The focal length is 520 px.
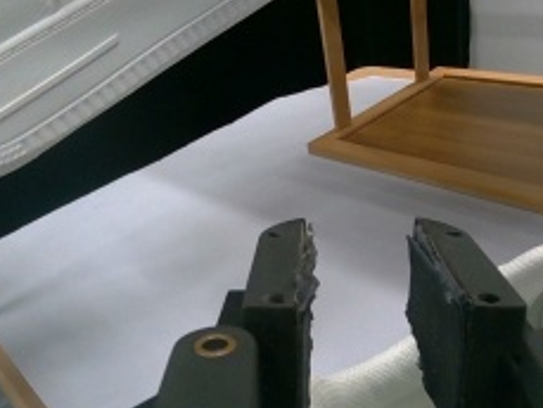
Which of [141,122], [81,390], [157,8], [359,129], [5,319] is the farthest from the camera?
[141,122]

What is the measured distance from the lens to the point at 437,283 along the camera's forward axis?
0.087 m

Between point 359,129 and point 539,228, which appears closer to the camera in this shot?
point 539,228

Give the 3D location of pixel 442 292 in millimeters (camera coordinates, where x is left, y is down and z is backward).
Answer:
(-29, 15, -84)

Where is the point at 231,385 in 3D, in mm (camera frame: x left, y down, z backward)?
(5, 23, -64)

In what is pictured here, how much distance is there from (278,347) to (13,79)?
0.167 metres

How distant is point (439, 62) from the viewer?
1.946 meters

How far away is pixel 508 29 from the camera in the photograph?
6.026 ft

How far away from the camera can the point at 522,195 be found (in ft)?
1.148

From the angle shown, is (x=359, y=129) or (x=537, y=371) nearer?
(x=537, y=371)

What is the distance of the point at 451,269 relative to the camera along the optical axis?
3.34 inches

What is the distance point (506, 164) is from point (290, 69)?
1.248 meters

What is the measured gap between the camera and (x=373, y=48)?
1774 millimetres

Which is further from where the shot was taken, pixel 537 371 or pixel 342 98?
pixel 342 98

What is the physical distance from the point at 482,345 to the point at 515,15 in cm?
203.8

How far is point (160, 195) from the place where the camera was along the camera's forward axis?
497 mm

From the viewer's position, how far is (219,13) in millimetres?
219

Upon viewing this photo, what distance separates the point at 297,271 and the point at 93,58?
151 mm

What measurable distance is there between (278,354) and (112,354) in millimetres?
272

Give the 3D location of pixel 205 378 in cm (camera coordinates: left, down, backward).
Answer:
(0.8, 2.2, -6.6)

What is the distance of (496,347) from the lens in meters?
0.075

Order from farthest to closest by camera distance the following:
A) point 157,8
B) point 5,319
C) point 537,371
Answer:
1. point 5,319
2. point 157,8
3. point 537,371

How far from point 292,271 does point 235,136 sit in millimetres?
499
